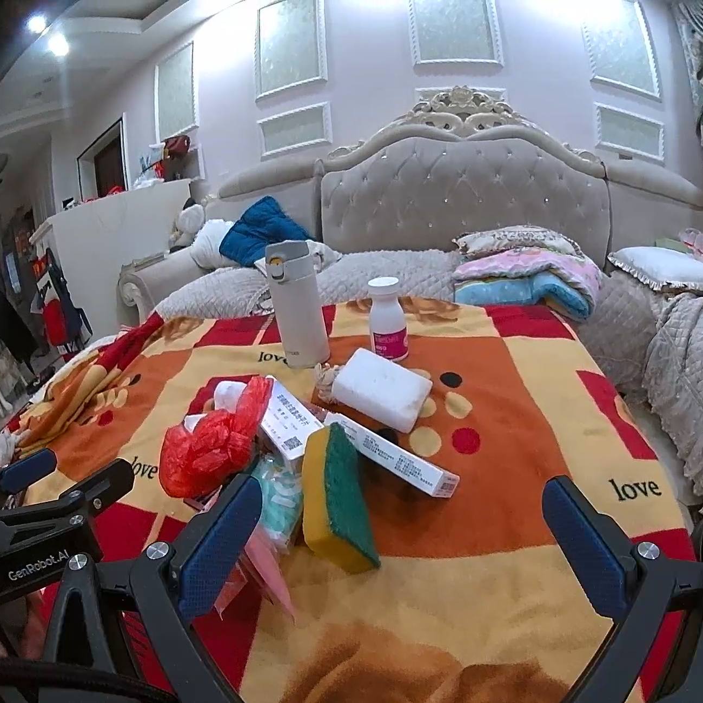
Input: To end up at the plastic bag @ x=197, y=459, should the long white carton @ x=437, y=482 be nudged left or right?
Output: left
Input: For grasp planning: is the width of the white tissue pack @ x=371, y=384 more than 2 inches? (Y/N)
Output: Y
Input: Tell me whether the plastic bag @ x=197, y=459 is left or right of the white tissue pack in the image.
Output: left
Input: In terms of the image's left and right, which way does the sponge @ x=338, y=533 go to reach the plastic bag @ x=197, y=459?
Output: left
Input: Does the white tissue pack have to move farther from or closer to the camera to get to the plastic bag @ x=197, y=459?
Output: closer
